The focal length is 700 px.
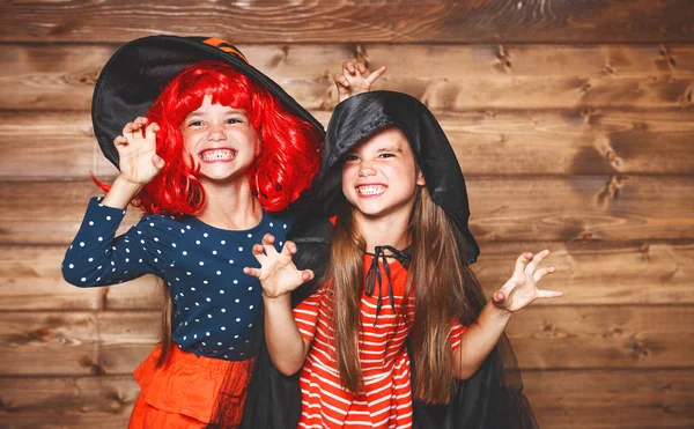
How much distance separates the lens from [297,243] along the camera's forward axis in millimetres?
1554

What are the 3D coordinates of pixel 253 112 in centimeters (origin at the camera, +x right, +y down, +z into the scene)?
(-21, -23, 160)

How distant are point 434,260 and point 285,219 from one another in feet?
1.24

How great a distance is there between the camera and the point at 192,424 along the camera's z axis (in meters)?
1.54

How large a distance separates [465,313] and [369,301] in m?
0.23

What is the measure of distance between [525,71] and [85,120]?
1376 mm

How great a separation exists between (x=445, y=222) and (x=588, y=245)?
929 millimetres

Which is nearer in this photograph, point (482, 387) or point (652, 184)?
point (482, 387)

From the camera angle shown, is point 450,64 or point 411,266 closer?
point 411,266

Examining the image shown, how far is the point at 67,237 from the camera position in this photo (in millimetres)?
2180

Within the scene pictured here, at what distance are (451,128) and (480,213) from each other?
28cm

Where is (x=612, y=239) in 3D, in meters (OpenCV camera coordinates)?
(0.86, 0.08, 2.28)

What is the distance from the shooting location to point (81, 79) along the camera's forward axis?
2.13 meters

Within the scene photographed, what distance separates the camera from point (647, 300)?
2318 millimetres

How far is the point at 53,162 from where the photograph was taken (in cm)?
216

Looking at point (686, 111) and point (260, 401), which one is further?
point (686, 111)

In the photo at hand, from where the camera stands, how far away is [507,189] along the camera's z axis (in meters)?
2.22

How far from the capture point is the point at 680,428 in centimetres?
239

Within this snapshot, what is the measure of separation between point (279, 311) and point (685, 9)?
5.48 feet

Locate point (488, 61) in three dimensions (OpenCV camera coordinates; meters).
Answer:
(0.44, -0.47, 2.18)

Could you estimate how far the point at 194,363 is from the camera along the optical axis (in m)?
1.58
